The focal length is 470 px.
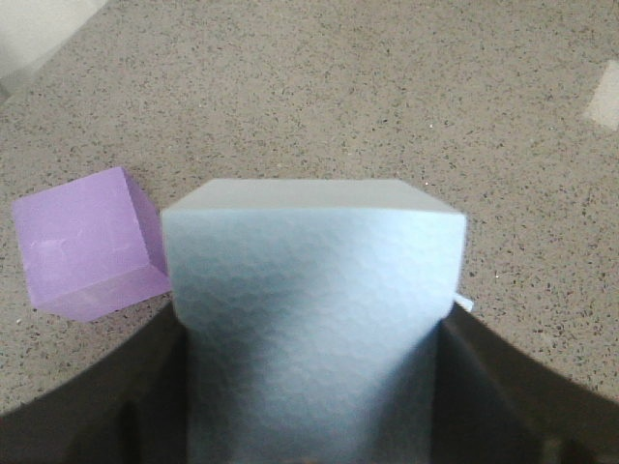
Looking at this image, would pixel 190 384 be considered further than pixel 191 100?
No

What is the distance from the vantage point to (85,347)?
0.282 metres

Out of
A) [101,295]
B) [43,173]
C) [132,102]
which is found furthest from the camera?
[132,102]

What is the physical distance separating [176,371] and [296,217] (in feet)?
0.120

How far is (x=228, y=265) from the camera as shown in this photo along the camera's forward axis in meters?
0.090

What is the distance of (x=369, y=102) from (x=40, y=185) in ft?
0.764

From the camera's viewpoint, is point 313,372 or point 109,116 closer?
point 313,372

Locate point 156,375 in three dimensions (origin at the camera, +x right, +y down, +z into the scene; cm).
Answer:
(-2.5, 2.7, 7.8)

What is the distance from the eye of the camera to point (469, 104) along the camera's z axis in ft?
1.138

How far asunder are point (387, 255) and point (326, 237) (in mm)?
13

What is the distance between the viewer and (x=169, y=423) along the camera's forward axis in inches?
3.40

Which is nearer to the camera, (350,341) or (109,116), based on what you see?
(350,341)

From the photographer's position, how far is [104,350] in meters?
0.281

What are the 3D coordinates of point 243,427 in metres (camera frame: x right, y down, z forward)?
(-0.014, 0.045, 0.099)

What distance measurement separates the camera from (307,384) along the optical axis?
9.6 centimetres

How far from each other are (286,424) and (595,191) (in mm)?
305

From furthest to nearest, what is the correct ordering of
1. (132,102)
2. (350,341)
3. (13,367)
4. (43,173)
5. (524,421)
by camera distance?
(132,102) > (43,173) > (13,367) > (350,341) > (524,421)

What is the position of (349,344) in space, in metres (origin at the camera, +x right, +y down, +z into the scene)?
(0.008, 0.027, 0.095)

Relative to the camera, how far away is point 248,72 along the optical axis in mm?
354

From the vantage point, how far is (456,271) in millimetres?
96

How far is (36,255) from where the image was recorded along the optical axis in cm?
23.9

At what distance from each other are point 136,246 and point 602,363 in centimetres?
27.4

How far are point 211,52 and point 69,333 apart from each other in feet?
0.715
